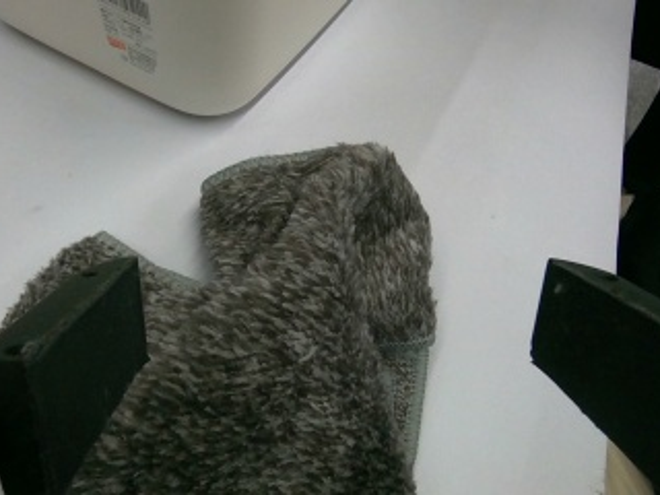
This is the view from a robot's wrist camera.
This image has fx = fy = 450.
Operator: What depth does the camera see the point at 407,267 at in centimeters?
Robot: 17.2cm
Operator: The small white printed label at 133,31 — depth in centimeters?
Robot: 18.5cm
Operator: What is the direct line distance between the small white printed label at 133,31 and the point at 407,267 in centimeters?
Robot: 15.1cm
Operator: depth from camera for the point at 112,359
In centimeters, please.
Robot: 7.5cm
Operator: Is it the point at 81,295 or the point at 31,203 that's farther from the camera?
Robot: The point at 31,203
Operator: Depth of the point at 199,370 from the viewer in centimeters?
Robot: 10.3cm
